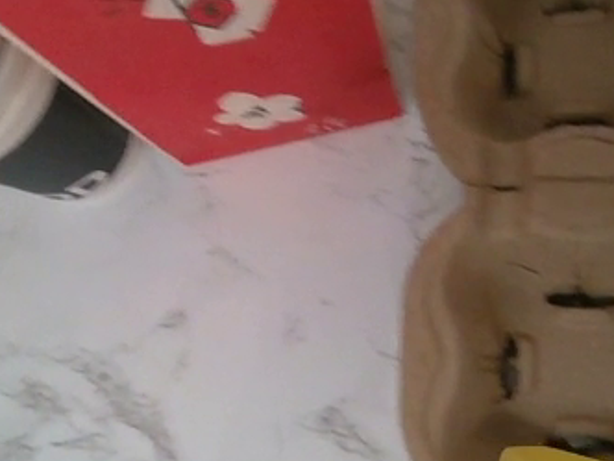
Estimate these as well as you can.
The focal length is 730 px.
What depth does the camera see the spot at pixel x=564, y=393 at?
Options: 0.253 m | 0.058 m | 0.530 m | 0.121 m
0.253 m
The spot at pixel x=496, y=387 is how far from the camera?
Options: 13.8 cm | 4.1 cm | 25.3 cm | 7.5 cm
25.3 cm
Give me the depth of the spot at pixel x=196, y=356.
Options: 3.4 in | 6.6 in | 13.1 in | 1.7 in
13.1 in
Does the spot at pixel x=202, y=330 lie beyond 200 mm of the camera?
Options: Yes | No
Yes
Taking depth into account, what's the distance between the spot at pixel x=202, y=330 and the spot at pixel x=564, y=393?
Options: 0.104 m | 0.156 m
0.156 m
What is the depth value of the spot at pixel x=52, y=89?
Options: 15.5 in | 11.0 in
11.0 in
